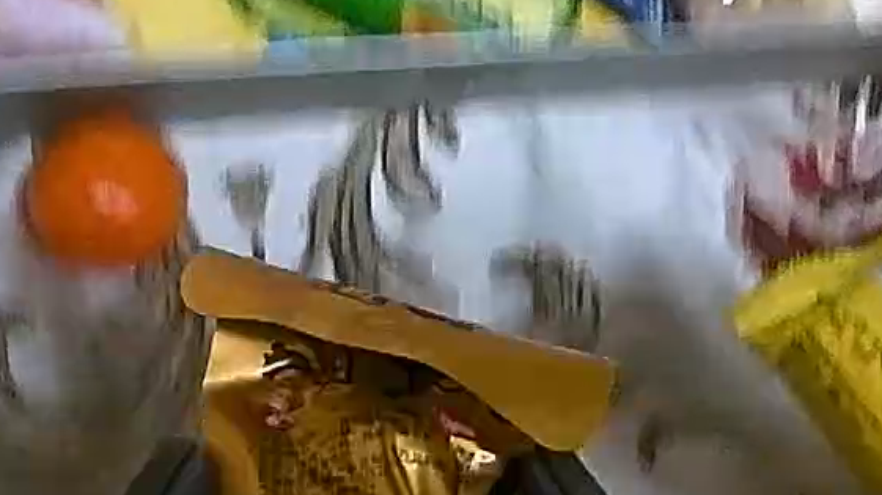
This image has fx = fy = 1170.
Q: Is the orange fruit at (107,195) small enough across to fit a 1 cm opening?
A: nope
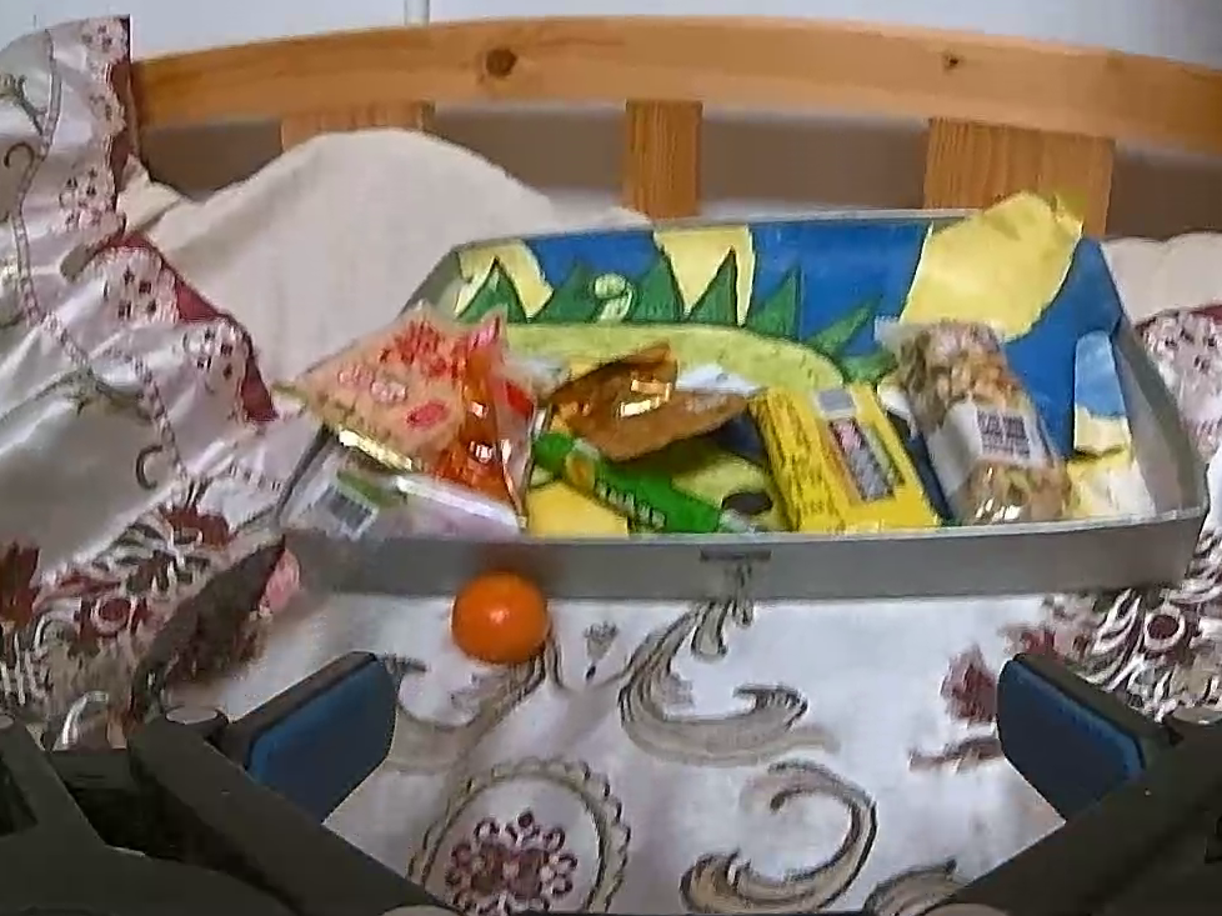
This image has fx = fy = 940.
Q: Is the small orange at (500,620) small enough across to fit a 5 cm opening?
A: yep
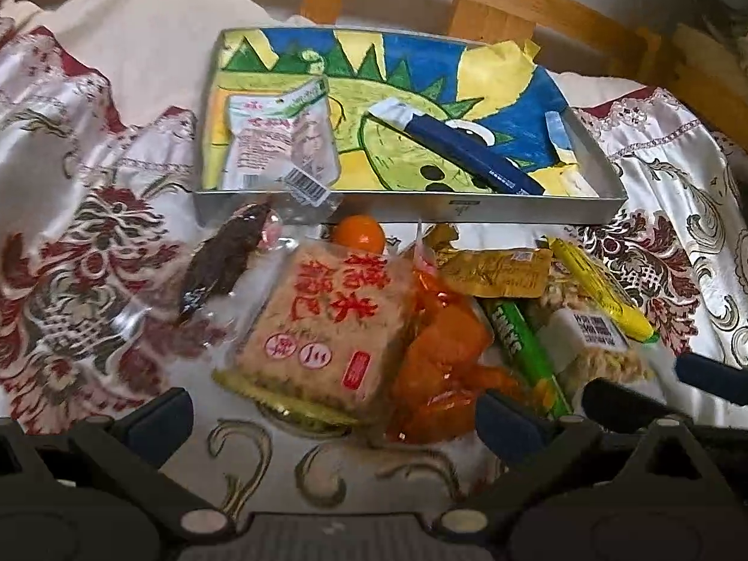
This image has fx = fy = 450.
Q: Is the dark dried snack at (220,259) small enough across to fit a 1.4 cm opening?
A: nope
